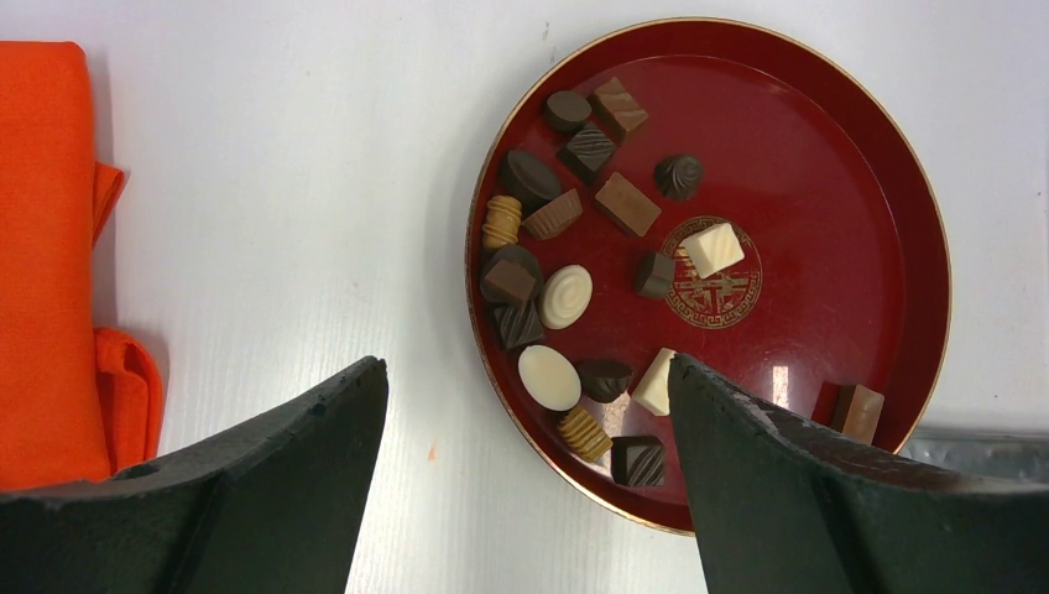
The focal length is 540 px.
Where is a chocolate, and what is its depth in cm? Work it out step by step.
Location: (627, 207)
Edge pixels: (603, 186), (649, 225)
Span in the image = sqrt((649 - 603)**2 + (225 - 186)**2) = 60 px
Real span ~ 3.5 cm
Distance = focal length * real span / span in the image = 540 * 3.5 / 60 = 31.5 cm
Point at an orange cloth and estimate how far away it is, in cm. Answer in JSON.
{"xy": [78, 426], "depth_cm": 25.1}
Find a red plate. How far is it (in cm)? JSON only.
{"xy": [820, 316], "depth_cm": 33.9}
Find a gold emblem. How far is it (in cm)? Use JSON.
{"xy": [711, 302], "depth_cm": 32.6}
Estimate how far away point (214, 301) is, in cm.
28.2
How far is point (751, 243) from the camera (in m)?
0.33
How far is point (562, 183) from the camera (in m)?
0.31
